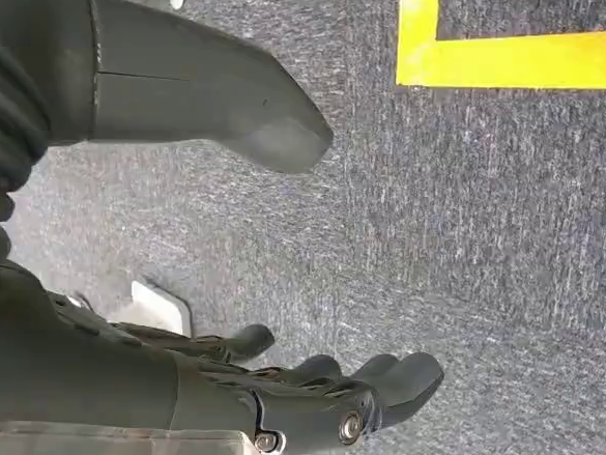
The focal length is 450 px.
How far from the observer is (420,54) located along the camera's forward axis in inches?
25.15

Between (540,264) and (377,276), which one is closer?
(540,264)

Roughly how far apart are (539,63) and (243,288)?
0.737m

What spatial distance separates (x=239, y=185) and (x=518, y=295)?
588 mm

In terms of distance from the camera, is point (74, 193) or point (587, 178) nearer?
point (587, 178)

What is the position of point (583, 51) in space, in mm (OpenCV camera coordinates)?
(325, -204, 503)

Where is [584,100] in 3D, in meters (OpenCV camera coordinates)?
(0.331, -0.150, 0.511)

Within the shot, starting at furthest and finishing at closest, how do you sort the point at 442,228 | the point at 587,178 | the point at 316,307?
the point at 316,307 > the point at 442,228 > the point at 587,178

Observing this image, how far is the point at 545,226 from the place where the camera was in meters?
0.571

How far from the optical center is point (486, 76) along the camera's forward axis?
0.583 m

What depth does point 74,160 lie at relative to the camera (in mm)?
1501

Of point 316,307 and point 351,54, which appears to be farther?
point 316,307

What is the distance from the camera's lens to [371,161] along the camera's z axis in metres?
0.732

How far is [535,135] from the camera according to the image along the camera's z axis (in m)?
0.557

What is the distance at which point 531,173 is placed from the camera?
1.864ft

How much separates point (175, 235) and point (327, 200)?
1.741 feet

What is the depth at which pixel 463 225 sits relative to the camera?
2.127 ft

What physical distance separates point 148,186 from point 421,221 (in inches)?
31.32

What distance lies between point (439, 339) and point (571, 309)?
0.692 ft

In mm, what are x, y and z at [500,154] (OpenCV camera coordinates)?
(266, -97, 591)

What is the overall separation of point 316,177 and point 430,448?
1.718 feet

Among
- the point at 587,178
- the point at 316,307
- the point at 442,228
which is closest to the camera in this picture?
the point at 587,178

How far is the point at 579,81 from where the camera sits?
51.1cm
